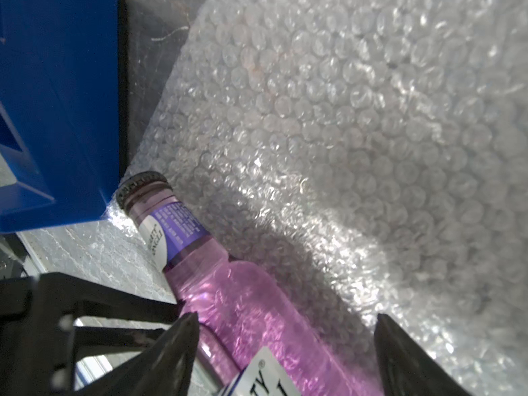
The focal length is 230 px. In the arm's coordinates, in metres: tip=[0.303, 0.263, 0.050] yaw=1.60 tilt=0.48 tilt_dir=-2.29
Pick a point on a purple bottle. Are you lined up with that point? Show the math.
Purple bottle: pixel (249, 316)
Where the gripper would land: (316, 278)
Gap right in the picture: about -0.026 m
Gap up in the picture: about -0.008 m
Picture right, in the arm's axes = (cos(yaw), sin(yaw)) = (cos(1.60), sin(1.60)) = (-0.029, 1.000)
Picture up, in the arm's axes = (-sin(yaw), cos(yaw)) = (-1.000, -0.029)
Move = gap right * picture right + gap up * picture up = -0.026 * (-0.029, 1.000) + (-0.008) * (-1.000, -0.029) = (0.009, -0.026) m
Goal = tip + move = (0.303, 0.263) + (0.009, -0.026) = (0.312, 0.237) m
Distance to move = sqrt(0.009^2 + (-0.026)^2) = 0.028 m
Lined up (within 0.02 m)? 0.028 >= 0.02, so no
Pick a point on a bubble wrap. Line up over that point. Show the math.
Bubble wrap: pixel (387, 140)
Where the gripper would land: (316, 278)
Gap right in the picture: about 0.034 m
Gap up in the picture: about 0.073 m
Picture right, in the arm's axes = (cos(yaw), sin(yaw)) = (cos(1.60), sin(1.60)) = (-0.029, 1.000)
Picture up, in the arm's axes = (-sin(yaw), cos(yaw)) = (-1.000, -0.029)
Move = gap right * picture right + gap up * picture up = 0.034 * (-0.029, 1.000) + 0.073 * (-1.000, -0.029) = (-0.074, 0.032) m
Goal = tip + move = (0.303, 0.263) + (-0.074, 0.032) = (0.229, 0.295) m
Distance to move = sqrt((-0.074)^2 + 0.032^2) = 0.081 m
Already lined up (within 0.02 m)? 0.081 >= 0.02, so no
